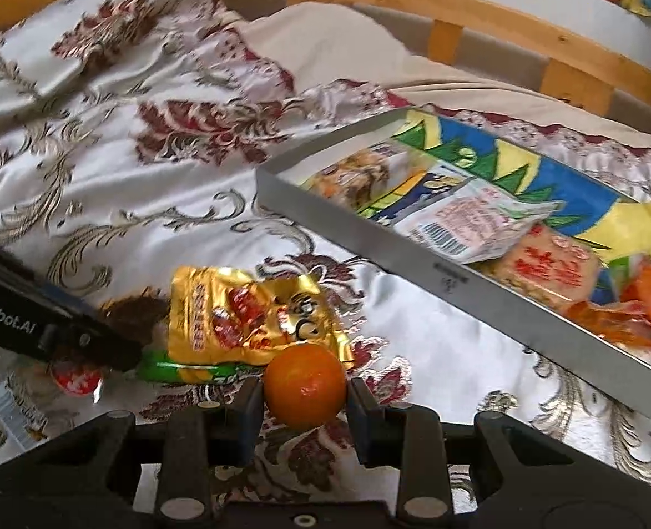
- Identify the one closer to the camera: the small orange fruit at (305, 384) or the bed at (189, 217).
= small orange fruit
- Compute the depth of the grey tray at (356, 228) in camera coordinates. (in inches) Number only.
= 11.5
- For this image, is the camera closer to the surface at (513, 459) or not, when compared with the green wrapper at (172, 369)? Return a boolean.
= true
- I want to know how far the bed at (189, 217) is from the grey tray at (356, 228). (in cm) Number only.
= 13.3
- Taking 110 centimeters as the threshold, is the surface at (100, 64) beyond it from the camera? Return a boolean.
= false
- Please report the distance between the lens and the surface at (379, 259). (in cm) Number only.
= 28.7
